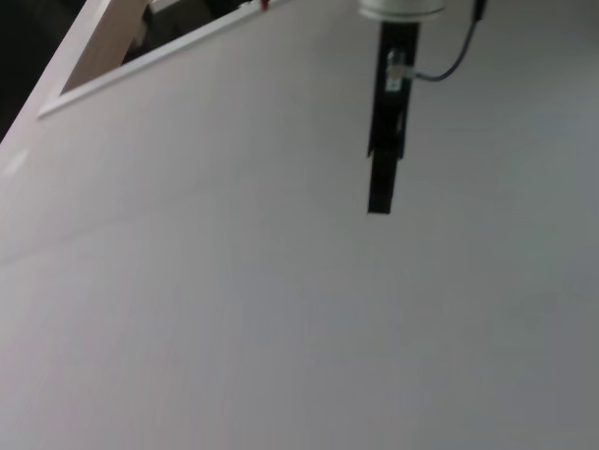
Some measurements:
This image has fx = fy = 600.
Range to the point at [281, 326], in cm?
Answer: I'd say 34.4 cm.
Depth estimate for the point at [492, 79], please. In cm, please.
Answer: It's 39.1 cm away.
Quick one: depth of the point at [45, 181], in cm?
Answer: 58.3 cm.
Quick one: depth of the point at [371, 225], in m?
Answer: That's 0.359 m.
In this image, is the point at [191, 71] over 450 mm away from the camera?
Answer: yes
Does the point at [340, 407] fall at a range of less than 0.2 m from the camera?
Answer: no
